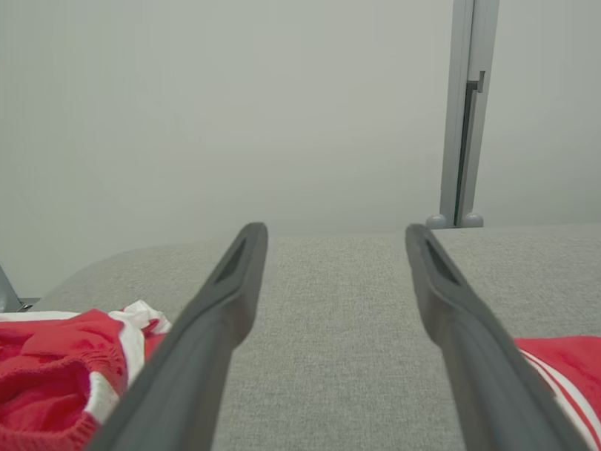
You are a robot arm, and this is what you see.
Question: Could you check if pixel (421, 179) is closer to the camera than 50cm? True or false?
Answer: False.

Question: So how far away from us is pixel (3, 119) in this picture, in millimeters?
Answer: 693mm.

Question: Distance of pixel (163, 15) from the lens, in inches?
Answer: 22.6in.

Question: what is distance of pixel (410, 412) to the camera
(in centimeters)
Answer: 20.9cm.

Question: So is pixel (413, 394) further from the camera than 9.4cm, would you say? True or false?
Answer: True.

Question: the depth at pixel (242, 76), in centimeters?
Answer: 60.3cm.

